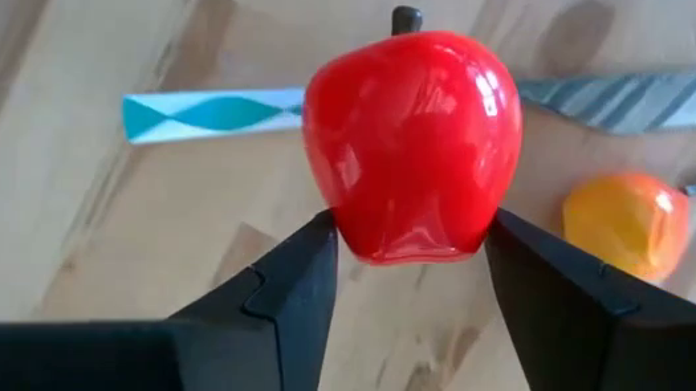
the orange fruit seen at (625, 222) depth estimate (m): 0.11
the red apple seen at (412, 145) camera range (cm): 9
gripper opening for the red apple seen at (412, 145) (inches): 2
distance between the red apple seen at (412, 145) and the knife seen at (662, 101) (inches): 4
